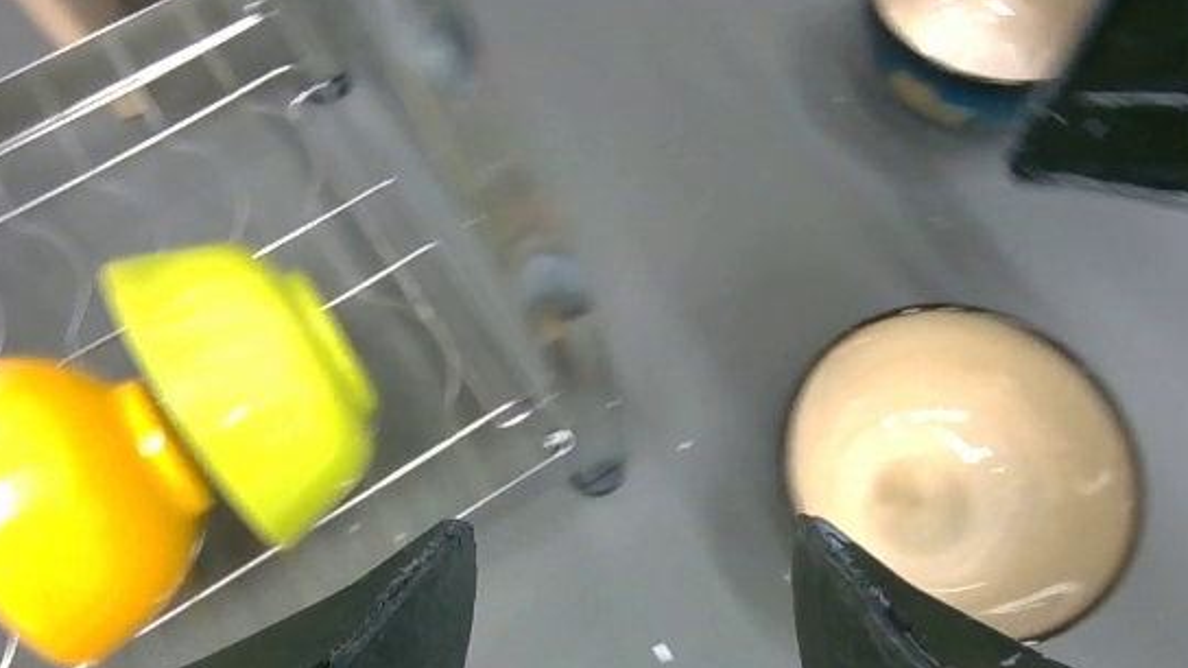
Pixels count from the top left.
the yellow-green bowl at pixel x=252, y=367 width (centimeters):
6
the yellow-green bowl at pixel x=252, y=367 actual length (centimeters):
10
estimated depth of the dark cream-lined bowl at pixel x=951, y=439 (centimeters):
36
